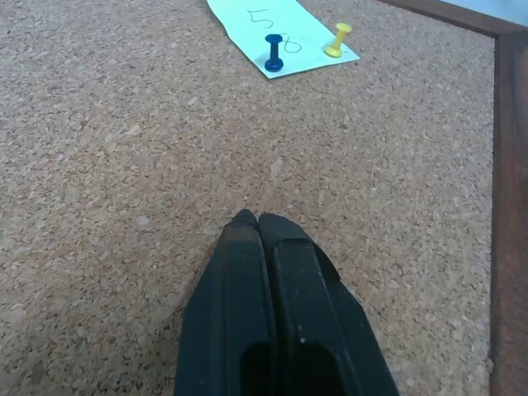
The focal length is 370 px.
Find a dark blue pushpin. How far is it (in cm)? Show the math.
Location: (274, 65)
Edges: (274, 34), (274, 71)
Size in the image = 71 − 34 = 37 px
Real size ≈ 1.5 cm
Depth = focal length × real size / size in the image = 370 × 1.5 / 37 = 15.0 cm
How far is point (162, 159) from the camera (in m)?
0.118
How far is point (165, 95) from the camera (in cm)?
13.6
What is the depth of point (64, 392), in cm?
7.8
